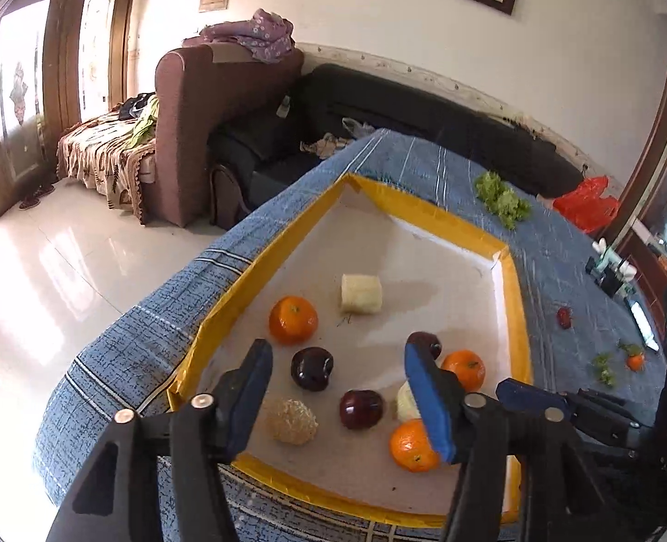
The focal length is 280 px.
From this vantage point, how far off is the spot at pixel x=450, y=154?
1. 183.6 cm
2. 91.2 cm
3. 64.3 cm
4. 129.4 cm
3
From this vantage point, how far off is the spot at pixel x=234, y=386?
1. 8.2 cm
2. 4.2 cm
1
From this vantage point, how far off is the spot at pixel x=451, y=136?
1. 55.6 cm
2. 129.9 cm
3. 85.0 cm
2
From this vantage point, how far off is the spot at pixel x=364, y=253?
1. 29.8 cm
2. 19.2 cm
1
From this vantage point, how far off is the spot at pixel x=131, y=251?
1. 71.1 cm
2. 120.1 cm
2
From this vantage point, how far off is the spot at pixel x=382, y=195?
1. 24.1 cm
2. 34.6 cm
2
